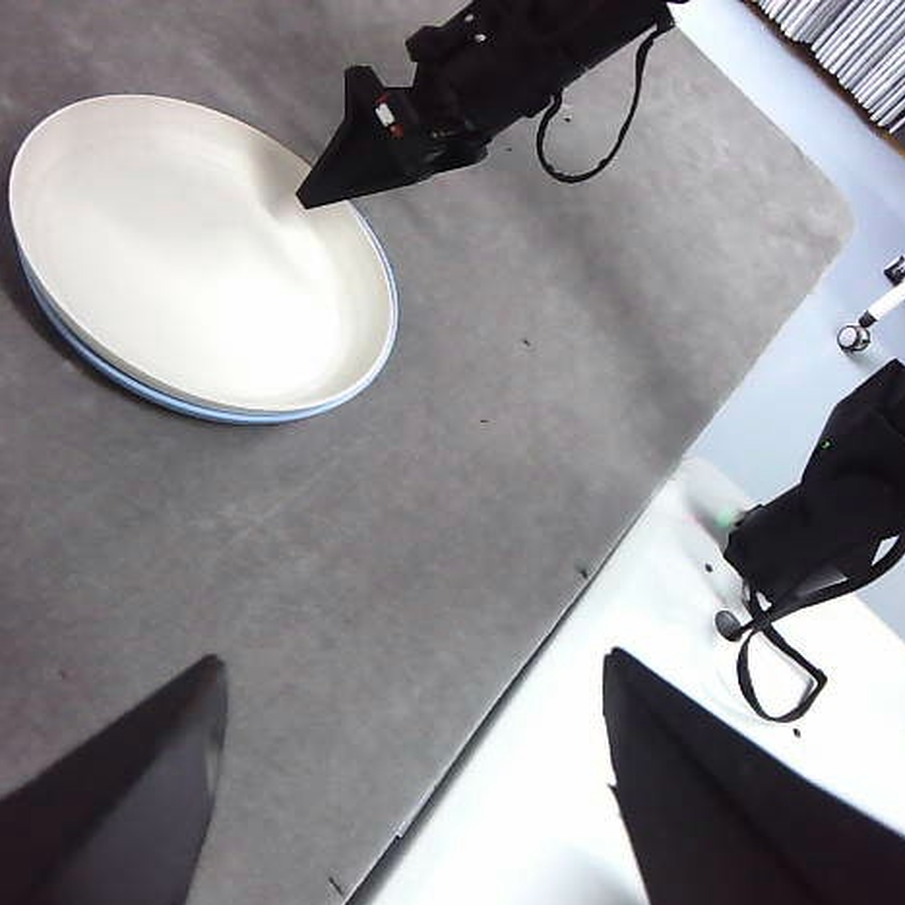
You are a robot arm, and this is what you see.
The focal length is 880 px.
What lateral offset separates the white plate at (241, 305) from the gripper's fingertips? No need to be exact. Use a full sentence.

To be in line with the white plate, the fingertips should slide 98 mm to the left.

